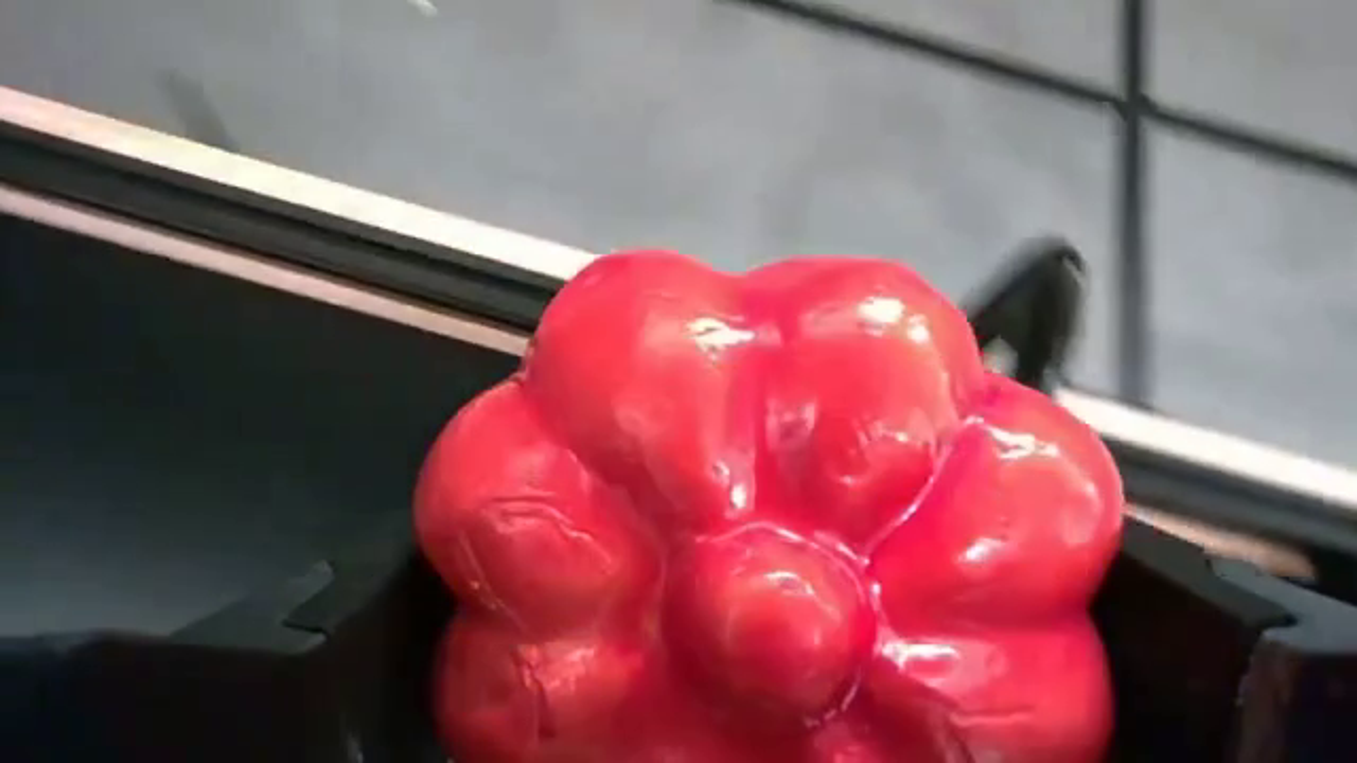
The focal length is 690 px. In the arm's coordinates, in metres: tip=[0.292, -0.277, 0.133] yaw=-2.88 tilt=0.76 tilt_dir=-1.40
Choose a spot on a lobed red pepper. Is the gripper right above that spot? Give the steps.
Lobed red pepper: at (774, 509)
Where the gripper would land: (757, 499)
Offset right in the image ~ -0.005 m (as if seen from straight overhead; perspective puts the point's pixel right of the landing spot)
Offset up in the image ~ -0.009 m
Image right, in the arm's axes = (cos(yaw), sin(yaw)) = (cos(-2.88), sin(-2.88)) = (-0.966, -0.259)
Image up, in the arm's axes = (-sin(yaw), cos(yaw)) = (0.259, -0.966)
Move = offset right * image right + offset up * image up = -0.005 * (-0.966, -0.259) + (-0.009) * (0.259, -0.966) = (0.002, 0.010) m
Target = tip + move = (0.292, -0.277) + (0.002, 0.010) = (0.294, -0.267) m
Length of the move = sqrt(0.002**2 + 0.010**2) = 0.010 m
Lined up (within 0.02 m)? 0.010 < 0.02, so yes
